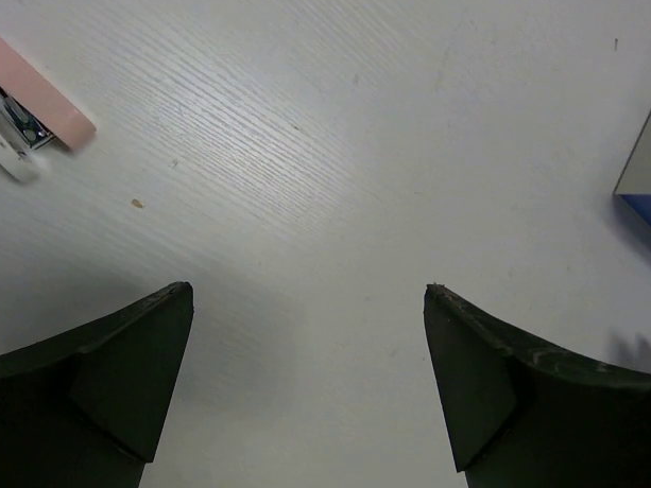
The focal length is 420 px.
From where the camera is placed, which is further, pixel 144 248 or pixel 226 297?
pixel 226 297

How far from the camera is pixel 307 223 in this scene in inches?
10.45

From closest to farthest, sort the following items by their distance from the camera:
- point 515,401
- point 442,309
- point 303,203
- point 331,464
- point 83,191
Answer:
point 515,401
point 442,309
point 83,191
point 303,203
point 331,464

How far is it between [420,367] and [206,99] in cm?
23.8

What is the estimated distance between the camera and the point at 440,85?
0.294 meters

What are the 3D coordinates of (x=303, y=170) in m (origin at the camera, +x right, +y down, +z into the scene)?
(-0.014, -0.046, 0.260)

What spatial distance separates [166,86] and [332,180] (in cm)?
11.1

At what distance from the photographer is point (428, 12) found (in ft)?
0.928

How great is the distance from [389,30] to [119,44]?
164mm

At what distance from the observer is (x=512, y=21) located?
314mm

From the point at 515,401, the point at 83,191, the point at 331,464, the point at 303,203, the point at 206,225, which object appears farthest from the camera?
the point at 331,464

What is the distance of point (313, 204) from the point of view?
266 millimetres

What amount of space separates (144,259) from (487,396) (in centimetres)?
19.4

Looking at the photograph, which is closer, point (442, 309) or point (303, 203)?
point (442, 309)

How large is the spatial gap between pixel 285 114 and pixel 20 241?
6.15 inches

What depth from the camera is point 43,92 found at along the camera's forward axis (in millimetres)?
182

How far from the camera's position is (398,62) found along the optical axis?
0.913 ft

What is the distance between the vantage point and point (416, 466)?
0.327 metres

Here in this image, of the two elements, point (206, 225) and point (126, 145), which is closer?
point (126, 145)

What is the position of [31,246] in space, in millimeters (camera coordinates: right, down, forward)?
(-148, 1, 206)

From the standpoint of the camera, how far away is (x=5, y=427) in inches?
2.46

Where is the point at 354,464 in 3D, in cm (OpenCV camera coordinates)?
(2.1, 16.1, 30.2)

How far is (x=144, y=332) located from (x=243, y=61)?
0.594 ft
